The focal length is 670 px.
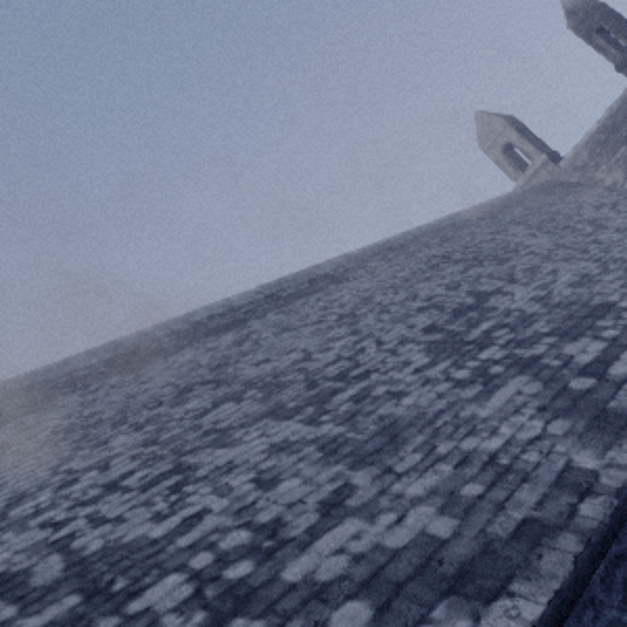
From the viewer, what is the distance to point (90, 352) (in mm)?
12315

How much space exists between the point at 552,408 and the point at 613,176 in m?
17.5

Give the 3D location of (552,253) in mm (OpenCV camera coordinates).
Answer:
(5192, -1417, 14597)

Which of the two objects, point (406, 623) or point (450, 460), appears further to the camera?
point (450, 460)

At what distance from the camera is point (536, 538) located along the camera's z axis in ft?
19.1

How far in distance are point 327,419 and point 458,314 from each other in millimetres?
4027

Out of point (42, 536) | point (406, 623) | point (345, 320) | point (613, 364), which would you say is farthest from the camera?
point (345, 320)

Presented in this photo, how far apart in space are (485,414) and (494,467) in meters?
1.14

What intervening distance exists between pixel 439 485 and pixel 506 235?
11.8m

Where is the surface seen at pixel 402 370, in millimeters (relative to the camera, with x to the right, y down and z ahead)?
(1237, 682, 9693)

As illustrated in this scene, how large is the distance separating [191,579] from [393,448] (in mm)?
2594

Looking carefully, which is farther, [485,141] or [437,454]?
[485,141]

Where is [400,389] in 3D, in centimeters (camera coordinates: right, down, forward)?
(113, 87, 909)

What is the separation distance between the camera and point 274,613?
5.42 m

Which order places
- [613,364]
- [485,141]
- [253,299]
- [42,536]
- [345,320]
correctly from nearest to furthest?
1. [42,536]
2. [613,364]
3. [345,320]
4. [253,299]
5. [485,141]

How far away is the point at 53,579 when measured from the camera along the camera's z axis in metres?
6.26

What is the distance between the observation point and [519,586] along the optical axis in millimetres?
5339

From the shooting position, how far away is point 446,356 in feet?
32.6

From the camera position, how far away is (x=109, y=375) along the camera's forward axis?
11.8 metres

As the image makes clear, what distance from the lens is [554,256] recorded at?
1439 centimetres

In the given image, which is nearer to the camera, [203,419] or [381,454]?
[381,454]

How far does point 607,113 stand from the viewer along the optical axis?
23.9 metres

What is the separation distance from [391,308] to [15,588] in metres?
8.01
